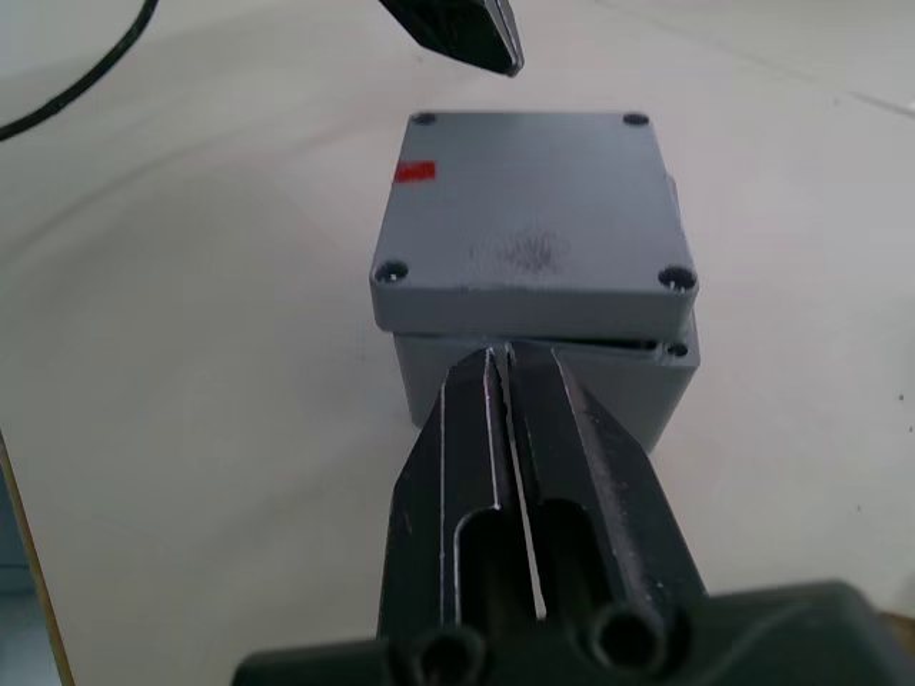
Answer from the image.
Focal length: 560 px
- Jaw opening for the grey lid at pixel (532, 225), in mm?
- Around 62 mm
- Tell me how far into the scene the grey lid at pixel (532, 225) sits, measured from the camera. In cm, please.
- Around 11.7 cm
